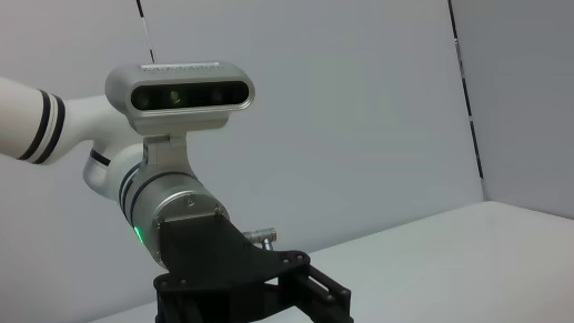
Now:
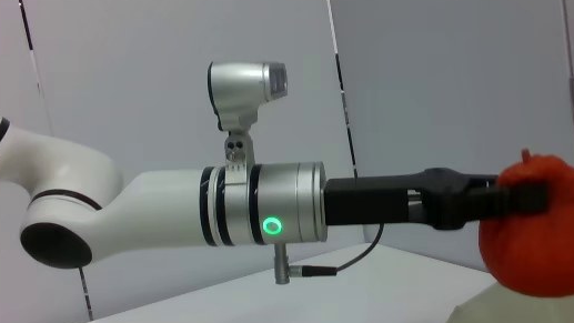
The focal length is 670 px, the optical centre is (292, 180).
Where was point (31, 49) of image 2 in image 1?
[141, 14]
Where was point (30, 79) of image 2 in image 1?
[144, 48]
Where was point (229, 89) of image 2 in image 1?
moved
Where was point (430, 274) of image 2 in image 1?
[558, 234]
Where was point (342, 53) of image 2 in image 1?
[456, 0]
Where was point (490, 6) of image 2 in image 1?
out of view
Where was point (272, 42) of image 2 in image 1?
out of view
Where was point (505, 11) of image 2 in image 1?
out of view
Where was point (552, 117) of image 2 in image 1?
out of view
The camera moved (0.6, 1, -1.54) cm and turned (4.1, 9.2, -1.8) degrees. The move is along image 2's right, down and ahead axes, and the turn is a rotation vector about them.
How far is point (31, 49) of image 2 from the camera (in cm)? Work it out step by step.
Match in image 1: (141, 14)
Lens distortion: small
With the camera's turn undone = (141, 14) rotated by (-4.1, -9.2, 1.8) degrees = (31, 51)
Disparity in y = 51 - 49 = 2 px, too small to triangulate
Depth by eye ≈ 82.4 cm
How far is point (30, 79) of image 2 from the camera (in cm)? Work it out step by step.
Match in image 1: (144, 48)
Lens distortion: small
With the camera's turn undone = (144, 48) rotated by (-4.1, -9.2, 1.8) degrees = (32, 86)
Disparity in y = 86 - 79 = 7 px, too small to triangulate
Depth by eye ≈ 82.8 cm
